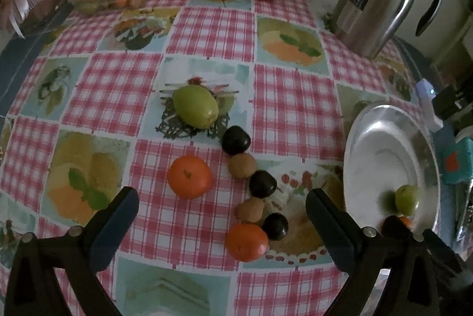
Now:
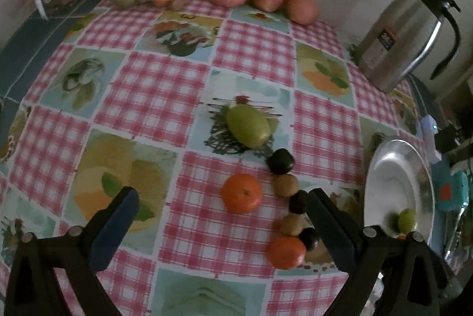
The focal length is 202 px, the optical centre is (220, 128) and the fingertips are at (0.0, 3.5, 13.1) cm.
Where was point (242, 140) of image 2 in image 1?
[189, 121]
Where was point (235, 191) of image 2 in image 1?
[177, 174]
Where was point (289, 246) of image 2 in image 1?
[247, 233]
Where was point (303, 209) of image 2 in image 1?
[267, 192]
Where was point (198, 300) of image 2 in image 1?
[158, 291]
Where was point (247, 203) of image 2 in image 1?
[190, 186]
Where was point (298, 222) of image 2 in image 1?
[257, 206]
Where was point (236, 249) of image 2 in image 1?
[192, 238]
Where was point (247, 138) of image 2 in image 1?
[192, 119]
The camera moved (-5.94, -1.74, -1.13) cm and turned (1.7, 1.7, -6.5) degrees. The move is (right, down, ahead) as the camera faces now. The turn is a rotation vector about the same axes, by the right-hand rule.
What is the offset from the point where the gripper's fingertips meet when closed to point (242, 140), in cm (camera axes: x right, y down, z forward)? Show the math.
Match in image 1: (189, 121)
Lens distortion: small
Without the rotation = (189, 121) rotated by (-1.7, -1.7, 6.5) degrees = (184, 123)
Disparity in x = 184 - 242 = -58 px
Pixels from centre = 184 - 220 = -36 px
Depth = (focal length * move right - pixels from centre * move ahead) / disparity = (202 * (-5.94) - (-36) * (-1.13)) / (-58) = (-1199.88 - 40.68) / (-58) = -1240.56 / (-58) = 21.4 cm
Right of the camera = (x - centre x) * depth / focal length = (242 - 220) * 21.4 / 202 = 2.3 cm
Down from the camera = (y - centre y) * depth / focal length = (140 - 128) * 21.4 / 202 = 1.3 cm
From the fingertips = (right, down, depth) - fingertips = (2.3, 1.3, 21.4) - (0.0, 3.5, 13.1) = (2.3, -2.2, 8.3) cm
Between the fingers? no
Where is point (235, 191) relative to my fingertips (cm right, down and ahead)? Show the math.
Match in image 1: (177, 174)
Lens distortion: small
Without the rotation = (177, 174) rotated by (-1.7, -1.7, 6.5) degrees = (165, 175)
Disparity in x = 165 - 235 = -70 px
Pixels from centre = 165 - 220 = -55 px
Depth = (focal length * move right - pixels from centre * move ahead) / disparity = (202 * (-5.94) - (-55) * (-1.13)) / (-70) = (-1199.88 - 62.15) / (-70) = -1262.03 / (-70) = 18.0 cm
Right of the camera: about 1.4 cm
Down from the camera: about 5.8 cm
From the fingertips = (right, down, depth) - fingertips = (1.4, 5.8, 18.0) - (0.0, 3.5, 13.1) = (1.4, 2.3, 4.9) cm
Between the fingers? no
